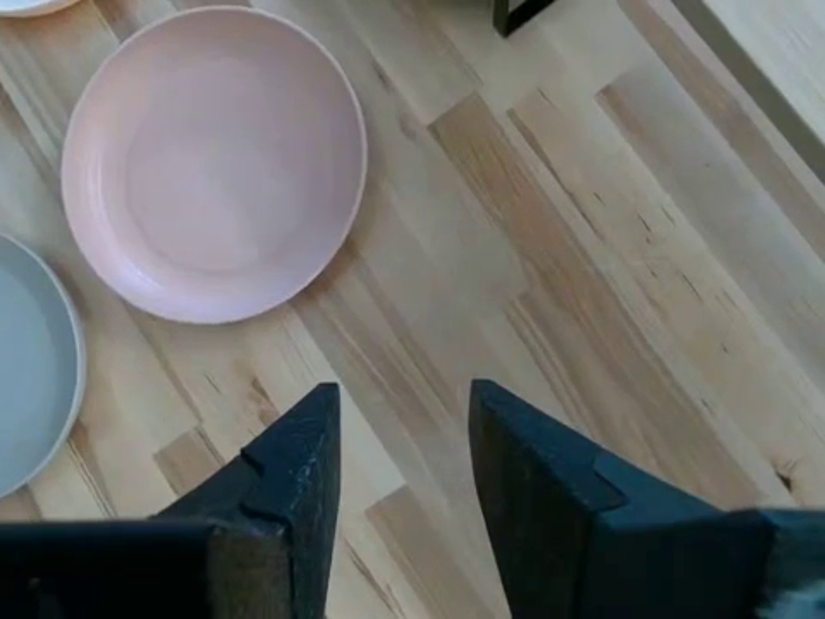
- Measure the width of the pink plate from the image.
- around 0.199m
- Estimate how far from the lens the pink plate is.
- around 0.368m
